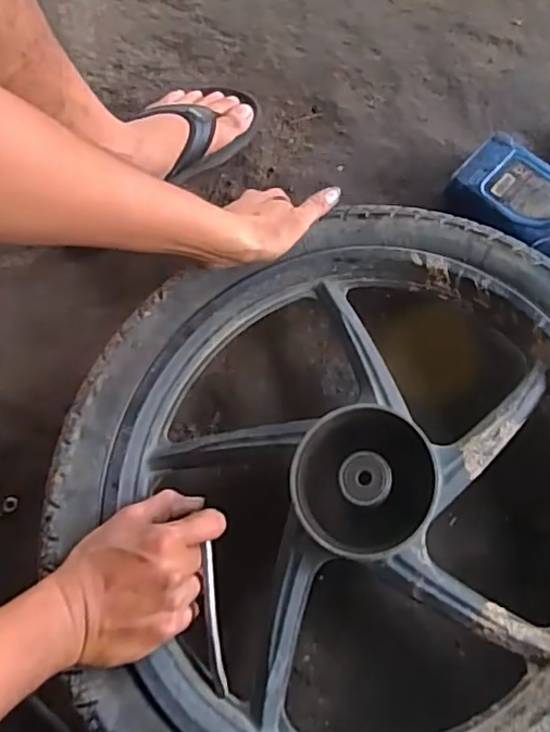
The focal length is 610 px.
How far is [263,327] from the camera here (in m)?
0.68

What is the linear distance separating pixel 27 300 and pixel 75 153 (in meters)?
0.33

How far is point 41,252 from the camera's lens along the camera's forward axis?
737 mm

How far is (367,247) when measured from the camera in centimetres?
60.4

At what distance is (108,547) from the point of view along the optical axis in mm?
528

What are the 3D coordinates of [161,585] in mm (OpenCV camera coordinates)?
(-81, 163, 511)

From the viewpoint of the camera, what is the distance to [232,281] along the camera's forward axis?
619mm

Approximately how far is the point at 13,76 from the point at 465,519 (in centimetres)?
53.1

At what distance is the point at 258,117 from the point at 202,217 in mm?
319

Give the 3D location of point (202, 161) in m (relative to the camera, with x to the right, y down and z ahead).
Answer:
(-0.083, -0.250, 0.724)

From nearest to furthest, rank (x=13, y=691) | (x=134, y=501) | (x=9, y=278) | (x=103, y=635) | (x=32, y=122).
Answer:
(x=32, y=122)
(x=13, y=691)
(x=103, y=635)
(x=134, y=501)
(x=9, y=278)

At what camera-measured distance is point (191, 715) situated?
52.2 centimetres

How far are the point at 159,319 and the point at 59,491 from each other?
0.563 feet

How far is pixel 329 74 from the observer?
790 millimetres

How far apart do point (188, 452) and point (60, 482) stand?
10.8cm

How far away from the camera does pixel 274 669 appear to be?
0.53m

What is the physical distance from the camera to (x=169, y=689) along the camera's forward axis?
0.53m

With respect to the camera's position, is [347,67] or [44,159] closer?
[44,159]

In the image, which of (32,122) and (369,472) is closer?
(32,122)

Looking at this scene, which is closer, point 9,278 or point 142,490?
point 142,490

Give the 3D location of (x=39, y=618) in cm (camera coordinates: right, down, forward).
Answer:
(-15.6, 16.8, 47.7)

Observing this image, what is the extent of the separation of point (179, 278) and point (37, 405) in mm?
203

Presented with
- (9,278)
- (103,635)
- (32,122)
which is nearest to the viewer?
(32,122)
